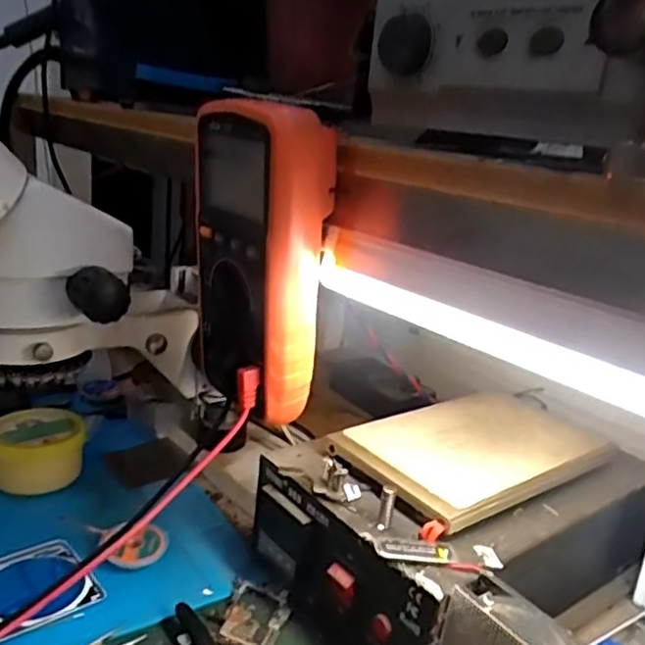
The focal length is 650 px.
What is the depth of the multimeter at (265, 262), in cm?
38.6
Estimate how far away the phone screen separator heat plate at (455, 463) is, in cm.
46.6
